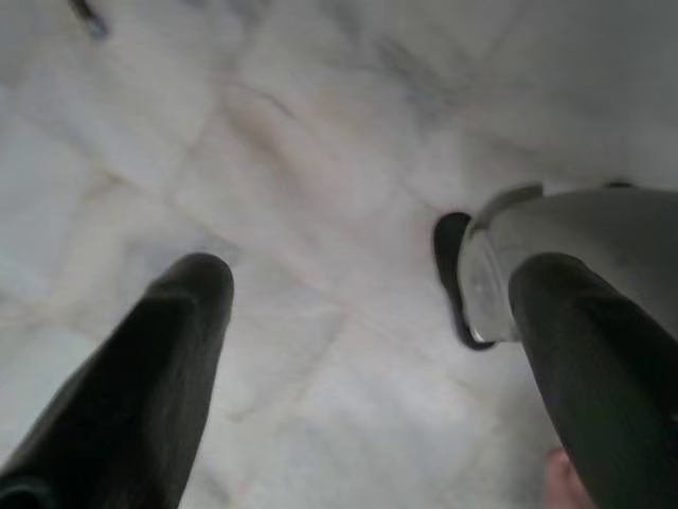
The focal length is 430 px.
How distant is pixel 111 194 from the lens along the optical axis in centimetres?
61.5

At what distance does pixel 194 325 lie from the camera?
0.073 m

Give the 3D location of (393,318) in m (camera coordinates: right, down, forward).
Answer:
(0.072, 0.090, 0.601)

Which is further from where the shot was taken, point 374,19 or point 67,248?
point 67,248

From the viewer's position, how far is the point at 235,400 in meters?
0.633

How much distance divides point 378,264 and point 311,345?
0.495ft

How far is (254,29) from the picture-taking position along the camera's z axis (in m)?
0.572

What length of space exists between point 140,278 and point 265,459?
328mm

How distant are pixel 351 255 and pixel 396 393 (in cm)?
21.0

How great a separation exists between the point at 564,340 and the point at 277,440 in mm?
630

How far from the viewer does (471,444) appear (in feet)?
2.007

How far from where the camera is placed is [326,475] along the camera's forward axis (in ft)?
2.083

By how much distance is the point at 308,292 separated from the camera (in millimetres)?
607

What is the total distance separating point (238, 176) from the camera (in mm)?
595

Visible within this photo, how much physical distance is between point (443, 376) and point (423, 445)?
10.8cm

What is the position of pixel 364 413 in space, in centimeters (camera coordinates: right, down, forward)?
(3.3, 22.9, 62.0)

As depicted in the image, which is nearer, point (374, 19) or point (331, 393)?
point (374, 19)

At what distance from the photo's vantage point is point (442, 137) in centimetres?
56.7

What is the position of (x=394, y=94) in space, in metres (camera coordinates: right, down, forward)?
(0.069, -0.212, 0.566)

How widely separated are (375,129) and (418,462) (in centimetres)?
47.7
